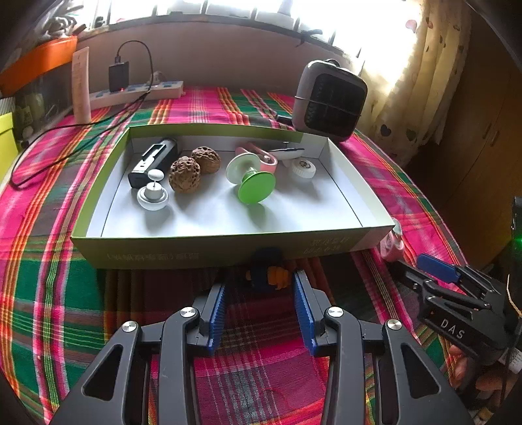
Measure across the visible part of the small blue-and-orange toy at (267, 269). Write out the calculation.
Physical size ~ 2.4 cm
Edge pixels: (249, 269), (286, 269)
Size in pixels = 286 - 249 = 37 px
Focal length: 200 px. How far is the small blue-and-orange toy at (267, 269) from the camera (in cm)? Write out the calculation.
Distance from the camera = focal length * physical size / size in pixels = 200 * 2.4 / 37 = 13.0 cm
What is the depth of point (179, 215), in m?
0.149
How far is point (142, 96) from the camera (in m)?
0.281
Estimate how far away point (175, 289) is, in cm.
11.4
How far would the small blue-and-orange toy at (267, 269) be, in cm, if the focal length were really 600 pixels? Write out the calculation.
Distance from the camera = focal length * physical size / size in pixels = 600 * 2.4 / 37 = 38.9 cm
